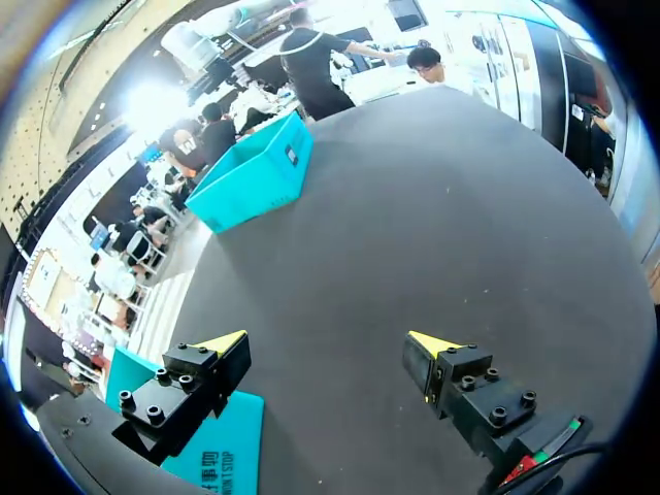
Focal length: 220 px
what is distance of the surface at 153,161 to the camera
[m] 4.050 m
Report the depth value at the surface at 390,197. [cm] 36.4 cm
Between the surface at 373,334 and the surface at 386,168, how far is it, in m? 0.337 m
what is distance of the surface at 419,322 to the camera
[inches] 8.6 in
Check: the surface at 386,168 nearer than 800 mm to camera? Yes
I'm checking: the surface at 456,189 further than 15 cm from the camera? Yes
